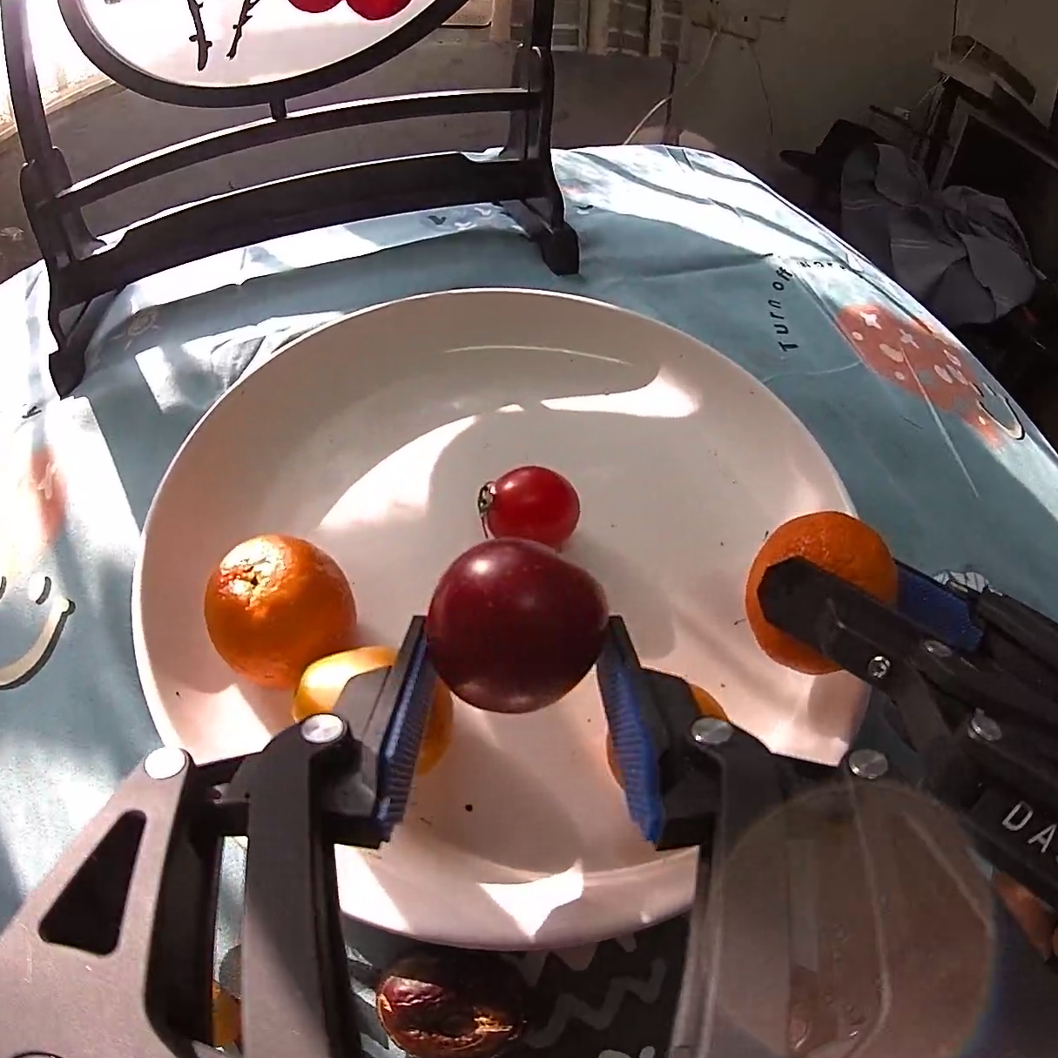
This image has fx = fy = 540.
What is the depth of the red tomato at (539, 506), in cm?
18.0
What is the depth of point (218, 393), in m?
0.238
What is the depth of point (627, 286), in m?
0.312
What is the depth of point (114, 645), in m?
0.157
